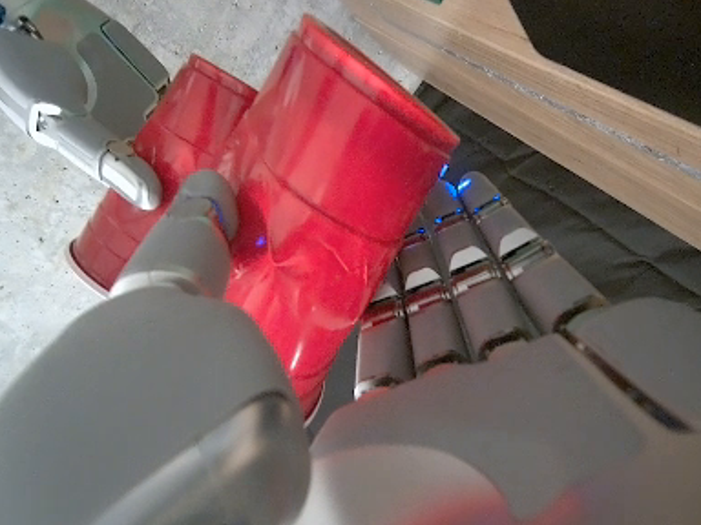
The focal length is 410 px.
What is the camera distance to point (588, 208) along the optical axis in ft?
2.205

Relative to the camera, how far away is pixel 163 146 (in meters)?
0.219

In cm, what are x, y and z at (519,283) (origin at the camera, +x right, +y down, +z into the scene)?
(4.3, 0.5, 9.9)

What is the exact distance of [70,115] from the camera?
0.727 feet

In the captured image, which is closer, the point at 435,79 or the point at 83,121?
the point at 83,121

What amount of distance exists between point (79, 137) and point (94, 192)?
0.781m

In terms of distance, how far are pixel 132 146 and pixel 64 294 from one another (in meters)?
0.934

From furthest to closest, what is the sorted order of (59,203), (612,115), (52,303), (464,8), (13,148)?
1. (52,303)
2. (59,203)
3. (13,148)
4. (464,8)
5. (612,115)

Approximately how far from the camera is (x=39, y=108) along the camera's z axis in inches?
8.53

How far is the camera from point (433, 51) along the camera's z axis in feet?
2.221

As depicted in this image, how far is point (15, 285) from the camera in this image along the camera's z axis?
92.1 cm

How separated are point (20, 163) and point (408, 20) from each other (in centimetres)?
73.5

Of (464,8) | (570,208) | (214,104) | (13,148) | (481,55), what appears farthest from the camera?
(13,148)

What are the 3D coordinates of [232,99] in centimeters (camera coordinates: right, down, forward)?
(-6.0, -7.7, 21.6)

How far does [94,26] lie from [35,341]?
97.1 centimetres

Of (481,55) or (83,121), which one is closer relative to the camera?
(83,121)

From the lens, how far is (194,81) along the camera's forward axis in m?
0.216

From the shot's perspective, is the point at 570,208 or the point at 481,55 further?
the point at 570,208

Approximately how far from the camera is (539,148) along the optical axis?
0.721m

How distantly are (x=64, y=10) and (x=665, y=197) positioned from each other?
1.971 ft

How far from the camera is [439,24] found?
53.1 centimetres

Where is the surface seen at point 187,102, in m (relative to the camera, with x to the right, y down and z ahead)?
(-0.083, -0.075, 0.217)

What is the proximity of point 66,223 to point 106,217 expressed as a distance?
0.817 m
